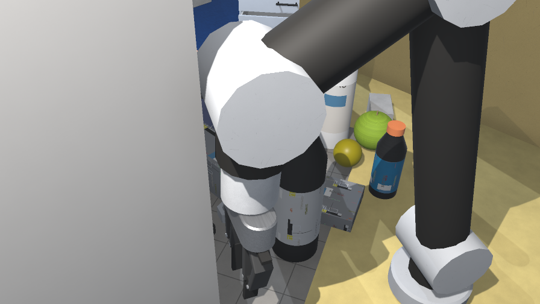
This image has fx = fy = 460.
| nearest pick (the spot at pixel 30,196, the ball @ 348,152) | the spot at pixel 30,196 |
| sensor-to-spot at pixel 222,183 distance | 44.2 centimetres |
| dist the box @ 340,203 to the bottle @ 389,161 | 11.0 centimetres |
| the box @ 340,203 depth (from camera) | 79.8 centimetres |
